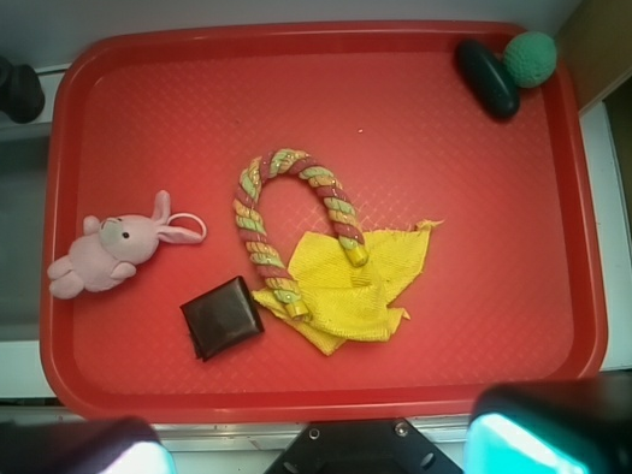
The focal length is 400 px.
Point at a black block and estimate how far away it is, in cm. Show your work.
Pixel: (222, 317)
Edge pixels: (190, 334), (254, 302)
Apparent size = sqrt((254 - 190)^2 + (334 - 302)^2) = 72 px
Physical size: about 5.0 cm
Distance from the camera = focal length * physical size / apparent size = 400 * 5.0 / 72 = 27.8 cm
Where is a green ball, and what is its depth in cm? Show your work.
Pixel: (531, 57)
Edge pixels: (519, 35), (546, 80)
Apparent size = sqrt((546 - 519)^2 + (80 - 35)^2) = 52 px
Physical size: about 3.9 cm
Distance from the camera = focal length * physical size / apparent size = 400 * 3.9 / 52 = 30.0 cm
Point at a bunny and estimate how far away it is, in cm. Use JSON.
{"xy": [120, 247], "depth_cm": 27.4}
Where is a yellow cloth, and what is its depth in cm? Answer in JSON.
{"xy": [361, 292], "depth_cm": 26.8}
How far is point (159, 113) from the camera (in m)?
0.307
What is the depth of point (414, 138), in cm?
30.8
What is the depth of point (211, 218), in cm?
29.9
